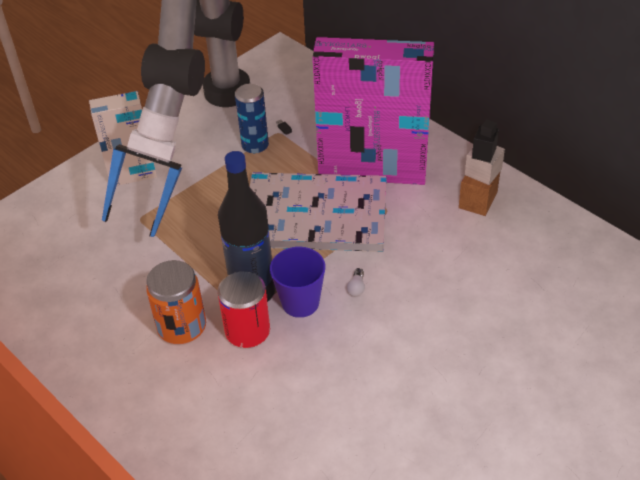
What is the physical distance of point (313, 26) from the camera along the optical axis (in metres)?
2.172

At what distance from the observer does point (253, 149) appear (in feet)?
6.062

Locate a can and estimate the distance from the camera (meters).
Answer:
[244,309], 1.473 meters

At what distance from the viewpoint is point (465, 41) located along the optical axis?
1.841 meters

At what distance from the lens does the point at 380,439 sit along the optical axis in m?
1.429

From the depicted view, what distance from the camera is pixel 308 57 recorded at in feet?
6.764

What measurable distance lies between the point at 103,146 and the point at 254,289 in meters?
0.454

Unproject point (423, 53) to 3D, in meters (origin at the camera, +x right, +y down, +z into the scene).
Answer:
(0.170, -0.307, 1.596)

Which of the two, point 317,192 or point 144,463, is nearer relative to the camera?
point 144,463

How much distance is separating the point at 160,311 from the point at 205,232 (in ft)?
0.863

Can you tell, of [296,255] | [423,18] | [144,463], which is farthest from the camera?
[423,18]

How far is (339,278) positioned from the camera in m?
1.642

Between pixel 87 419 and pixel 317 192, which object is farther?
pixel 317 192

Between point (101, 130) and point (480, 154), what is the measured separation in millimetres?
665

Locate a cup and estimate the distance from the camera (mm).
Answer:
[298,274], 1606 mm

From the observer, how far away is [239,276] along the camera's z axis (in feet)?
4.949

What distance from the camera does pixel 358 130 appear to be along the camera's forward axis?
1.708 m

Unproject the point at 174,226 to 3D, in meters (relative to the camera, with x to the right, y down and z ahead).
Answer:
(-0.261, -0.024, 1.738)

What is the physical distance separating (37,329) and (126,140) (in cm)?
37.8
